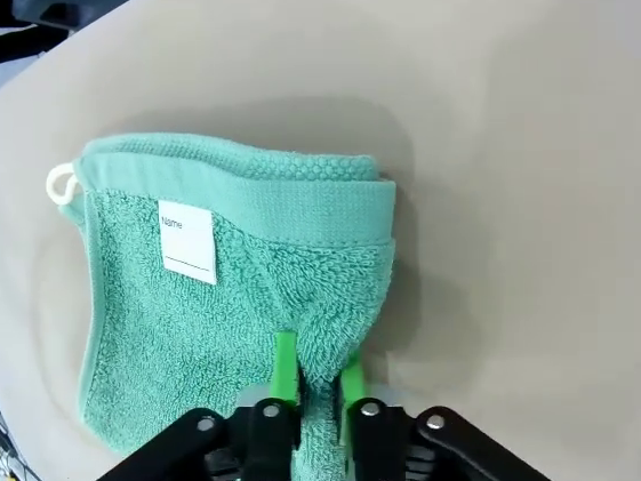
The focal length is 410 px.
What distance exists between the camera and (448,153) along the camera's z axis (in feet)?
0.419

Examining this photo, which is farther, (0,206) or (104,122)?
(0,206)

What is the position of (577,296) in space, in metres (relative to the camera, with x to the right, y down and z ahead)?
(0.086, 0.018, 0.118)

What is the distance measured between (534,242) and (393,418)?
0.072m

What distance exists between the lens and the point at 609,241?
11.0cm

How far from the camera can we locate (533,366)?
13.1 cm

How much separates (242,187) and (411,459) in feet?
0.306

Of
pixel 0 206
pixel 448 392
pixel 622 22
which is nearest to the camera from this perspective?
pixel 622 22

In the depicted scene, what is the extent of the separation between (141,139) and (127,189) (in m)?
0.023

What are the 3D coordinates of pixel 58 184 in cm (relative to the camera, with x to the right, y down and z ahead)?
(-13.7, -3.0, 18.6)

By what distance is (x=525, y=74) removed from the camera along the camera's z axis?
11.0 cm

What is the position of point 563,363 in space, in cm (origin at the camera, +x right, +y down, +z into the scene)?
(8.7, 4.3, 12.5)

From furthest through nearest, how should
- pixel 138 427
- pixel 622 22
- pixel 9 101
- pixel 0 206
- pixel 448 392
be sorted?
pixel 0 206 → pixel 9 101 → pixel 138 427 → pixel 448 392 → pixel 622 22

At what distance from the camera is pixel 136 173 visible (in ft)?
0.503

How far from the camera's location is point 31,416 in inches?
16.88

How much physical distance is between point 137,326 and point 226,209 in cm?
8.6

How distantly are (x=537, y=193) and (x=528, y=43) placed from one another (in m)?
0.047

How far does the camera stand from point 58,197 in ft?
0.605

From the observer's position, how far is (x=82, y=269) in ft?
0.797

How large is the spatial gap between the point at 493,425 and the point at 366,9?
162 millimetres

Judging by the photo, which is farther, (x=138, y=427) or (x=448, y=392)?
(x=138, y=427)

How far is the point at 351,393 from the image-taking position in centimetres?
11.3

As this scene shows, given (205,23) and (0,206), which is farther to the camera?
(0,206)
